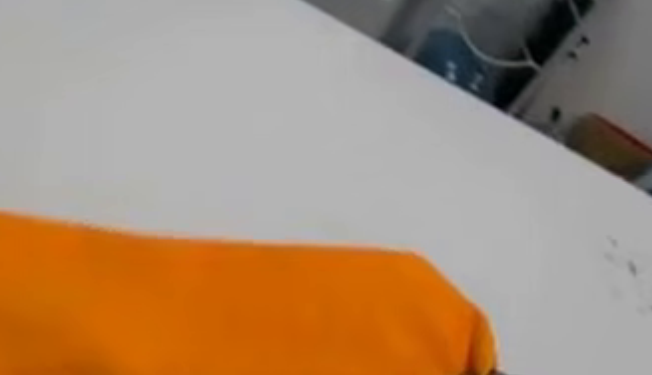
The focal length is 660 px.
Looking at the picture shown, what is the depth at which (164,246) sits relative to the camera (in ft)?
1.050

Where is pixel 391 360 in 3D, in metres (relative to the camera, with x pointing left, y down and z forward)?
(-0.033, 0.086, 0.324)

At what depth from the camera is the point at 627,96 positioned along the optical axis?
82.11 inches

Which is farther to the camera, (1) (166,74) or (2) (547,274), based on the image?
(2) (547,274)

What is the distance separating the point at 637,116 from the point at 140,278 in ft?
7.133

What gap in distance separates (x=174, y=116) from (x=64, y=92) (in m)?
0.056

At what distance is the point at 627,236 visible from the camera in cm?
58.6

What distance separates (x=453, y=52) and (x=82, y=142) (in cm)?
155.2

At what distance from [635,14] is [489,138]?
1.635 m

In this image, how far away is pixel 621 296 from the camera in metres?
0.505

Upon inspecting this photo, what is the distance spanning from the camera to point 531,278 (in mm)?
460

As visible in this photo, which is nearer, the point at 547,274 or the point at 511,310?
the point at 511,310

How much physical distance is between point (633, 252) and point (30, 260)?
48.9 cm

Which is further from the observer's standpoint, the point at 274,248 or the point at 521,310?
the point at 521,310

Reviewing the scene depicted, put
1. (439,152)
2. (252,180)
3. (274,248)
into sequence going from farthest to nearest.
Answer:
(439,152)
(252,180)
(274,248)

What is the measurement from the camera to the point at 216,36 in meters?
0.474

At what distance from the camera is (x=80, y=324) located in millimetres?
277

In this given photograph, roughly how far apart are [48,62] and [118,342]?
0.173 metres

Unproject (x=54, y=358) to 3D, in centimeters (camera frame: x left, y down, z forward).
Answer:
(10.0, 6.4, 26.4)

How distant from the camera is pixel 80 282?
0.301 m

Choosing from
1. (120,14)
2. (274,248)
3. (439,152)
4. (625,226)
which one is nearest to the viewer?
(274,248)

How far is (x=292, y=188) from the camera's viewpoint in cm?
40.3

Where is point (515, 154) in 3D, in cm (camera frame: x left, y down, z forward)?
(-17.2, -3.0, 58.0)
